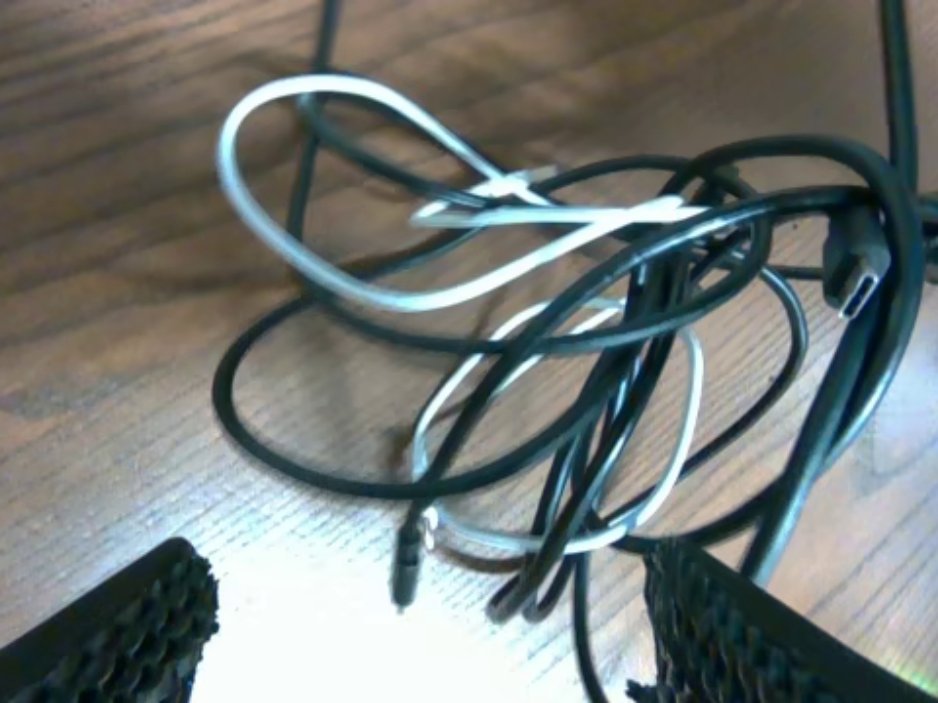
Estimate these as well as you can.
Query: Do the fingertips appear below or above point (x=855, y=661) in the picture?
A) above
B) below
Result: A
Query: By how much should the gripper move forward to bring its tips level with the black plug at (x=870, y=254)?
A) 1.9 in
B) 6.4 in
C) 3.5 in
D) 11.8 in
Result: A
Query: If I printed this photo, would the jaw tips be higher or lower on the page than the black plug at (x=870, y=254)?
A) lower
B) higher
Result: A
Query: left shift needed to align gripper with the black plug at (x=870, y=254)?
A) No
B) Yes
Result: A
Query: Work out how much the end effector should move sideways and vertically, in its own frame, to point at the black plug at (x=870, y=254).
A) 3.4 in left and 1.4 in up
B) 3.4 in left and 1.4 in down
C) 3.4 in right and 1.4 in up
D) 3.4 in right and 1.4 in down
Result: C
